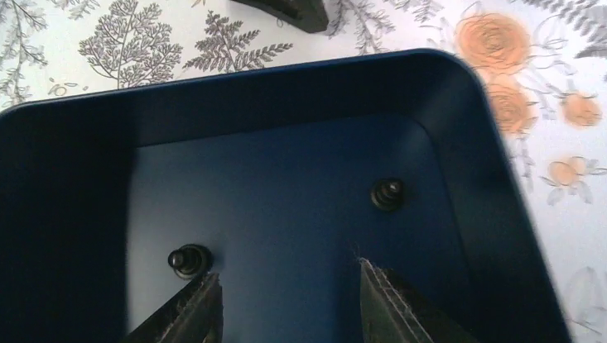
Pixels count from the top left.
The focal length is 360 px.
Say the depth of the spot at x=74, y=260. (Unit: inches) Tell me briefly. The distance from the camera to the spot at x=74, y=260 is 6.3in.
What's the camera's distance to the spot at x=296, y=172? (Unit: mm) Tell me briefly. From the lens, the spot at x=296, y=172 is about 175mm away.
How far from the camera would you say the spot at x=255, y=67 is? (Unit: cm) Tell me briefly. In camera coordinates, the spot at x=255, y=67 has a depth of 19.5cm.
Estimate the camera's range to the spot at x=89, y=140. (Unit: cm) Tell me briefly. In camera coordinates, the spot at x=89, y=140 has a depth of 15.9cm.
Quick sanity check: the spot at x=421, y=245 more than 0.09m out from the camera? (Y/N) Y.
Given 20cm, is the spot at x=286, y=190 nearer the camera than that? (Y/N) Y.
